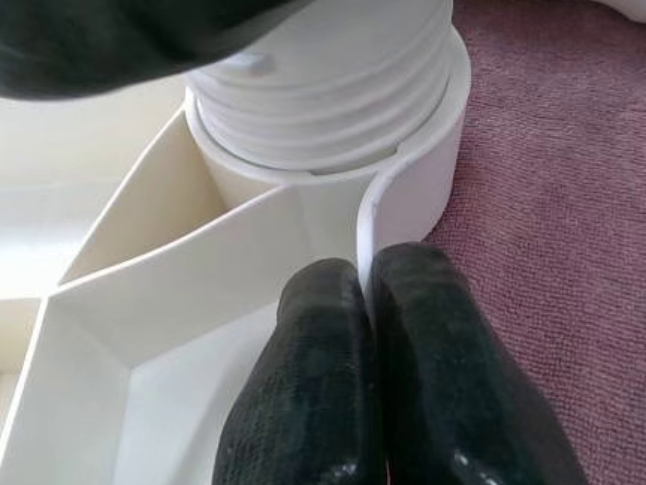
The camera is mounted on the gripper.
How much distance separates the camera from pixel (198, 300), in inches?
approx. 5.6 inches

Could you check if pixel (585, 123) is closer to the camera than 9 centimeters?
nope

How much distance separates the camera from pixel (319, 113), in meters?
approx. 0.112 meters

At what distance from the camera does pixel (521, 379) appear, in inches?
approx. 2.5 inches

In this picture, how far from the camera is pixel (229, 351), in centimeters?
approx. 15.0 centimeters

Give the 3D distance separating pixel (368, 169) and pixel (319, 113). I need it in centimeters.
approx. 1.6 centimeters

